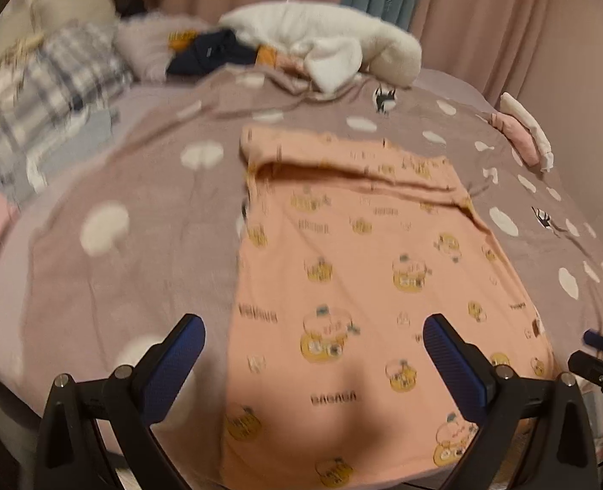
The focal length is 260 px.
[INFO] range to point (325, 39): 0.51 m
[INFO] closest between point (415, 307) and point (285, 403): point (285, 403)
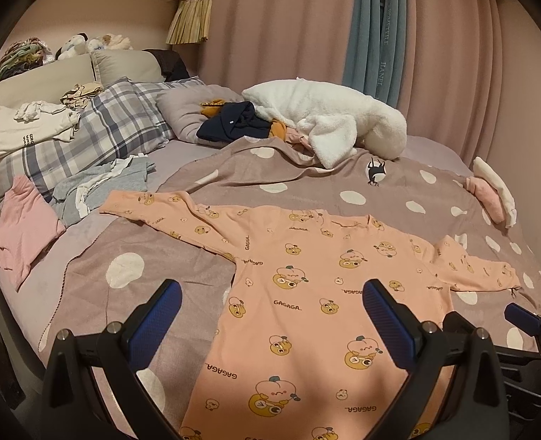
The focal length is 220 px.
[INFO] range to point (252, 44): 1.10 m
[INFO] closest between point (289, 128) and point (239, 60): point (289, 128)
